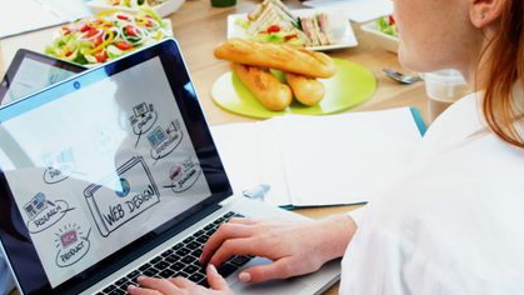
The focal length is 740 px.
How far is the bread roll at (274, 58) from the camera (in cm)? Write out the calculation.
Edges: (217, 45), (335, 67)
Actual size ≈ 22.5 cm
Apparent size = √((335 - 217)² + (67 - 45)²) = 120 px
Distance = focal length × actual size / apparent size = 740 × 22.5 / 120 = 138.8 cm
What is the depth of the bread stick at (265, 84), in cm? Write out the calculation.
Edges: (230, 63), (287, 108)
Actual size ≈ 13.0 cm
Apparent size = √((287 - 230)² + (108 - 63)²) = 73 px
Distance = focal length × actual size / apparent size = 740 × 13.0 / 73 = 131.8 cm
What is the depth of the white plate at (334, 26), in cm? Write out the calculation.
Edges: (226, 23), (355, 34)
Actual size ≈ 28.0 cm
Apparent size = √((355 - 226)² + (34 - 23)²) = 129 px
Distance = focal length × actual size / apparent size = 740 × 28.0 / 129 = 160.6 cm
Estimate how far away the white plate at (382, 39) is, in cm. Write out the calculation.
Edges: (361, 24), (397, 52)
Actual size ≈ 9.6 cm
Apparent size = √((397 - 361)² + (52 - 24)²) = 46 px
Distance = focal length × actual size / apparent size = 740 × 9.6 / 46 = 154.4 cm
